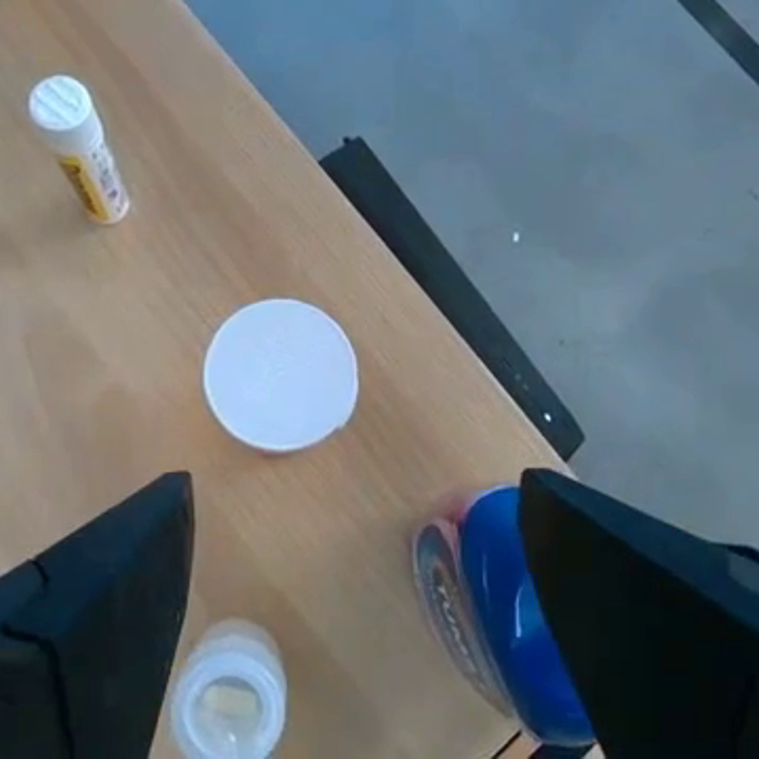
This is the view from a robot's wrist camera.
Q1. With the blue bottle at 504,618 as the reference, is the white-capped bottle at 279,378 down or up on screen?
A1. up

Q2. Tell me: which way should the gripper move sideways to line up with the blue bottle at 504,618, left or right?
A2. right

Q3. gripper close to the white-capped bottle at 279,378: should it move right or left to back off?
A3. right

